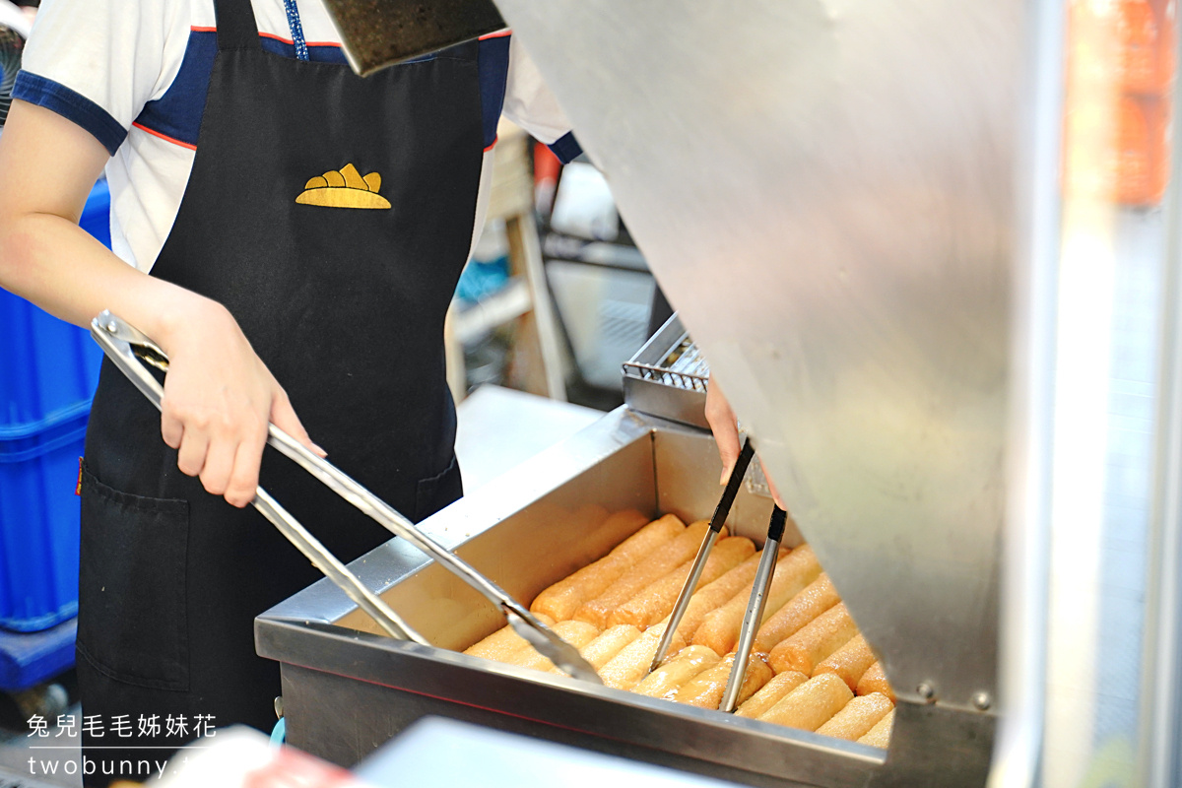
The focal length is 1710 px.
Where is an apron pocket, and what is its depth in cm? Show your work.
Pixel: (134, 587)
Endpoints: (122, 492), (148, 687)
Apparent size = √((148 - 122)² + (687 - 492)²) = 197 px
Physical size ≈ 14.1 cm
Distance = focal length · physical size / apparent size = 1710 · 14.1 / 197 = 122.4 cm
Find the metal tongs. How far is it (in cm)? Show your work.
Pixel: (356, 495)
Endpoints: (90, 332), (601, 683)
Apparent size = √((601 - 90)² + (683 - 332)²) = 620 px
Physical size ≈ 35.9 cm
Distance = focal length · physical size / apparent size = 1710 · 35.9 / 620 = 99.0 cm
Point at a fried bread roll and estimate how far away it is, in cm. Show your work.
Pixel: (607, 564)
Endpoints: (534, 614), (670, 516)
Apparent size = √((670 - 534)² + (614 - 516)²) = 168 px
Physical size ≈ 12.3 cm
Distance = focal length · physical size / apparent size = 1710 · 12.3 / 168 = 125.2 cm
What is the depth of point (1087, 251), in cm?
65.6
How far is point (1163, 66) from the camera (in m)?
0.636
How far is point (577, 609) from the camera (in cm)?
121.9
